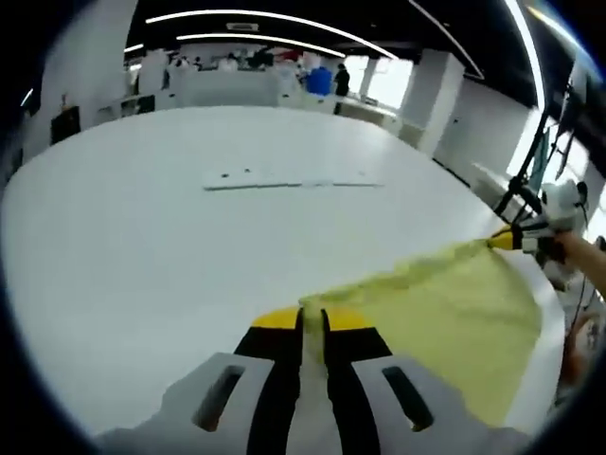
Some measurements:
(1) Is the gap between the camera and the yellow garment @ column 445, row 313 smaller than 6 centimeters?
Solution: No
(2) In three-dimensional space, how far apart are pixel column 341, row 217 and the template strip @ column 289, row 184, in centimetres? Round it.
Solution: 8 centimeters
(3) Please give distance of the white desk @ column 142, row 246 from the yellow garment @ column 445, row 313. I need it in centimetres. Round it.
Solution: 29 centimeters
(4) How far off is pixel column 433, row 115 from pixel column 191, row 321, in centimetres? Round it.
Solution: 436 centimeters
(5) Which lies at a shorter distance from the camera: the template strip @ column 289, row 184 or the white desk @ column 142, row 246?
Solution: The white desk
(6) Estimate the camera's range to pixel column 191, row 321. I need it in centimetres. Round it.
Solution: 11 centimeters
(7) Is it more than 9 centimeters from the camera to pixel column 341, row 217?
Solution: Yes
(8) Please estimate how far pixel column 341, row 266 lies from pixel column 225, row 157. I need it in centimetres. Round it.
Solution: 25 centimeters
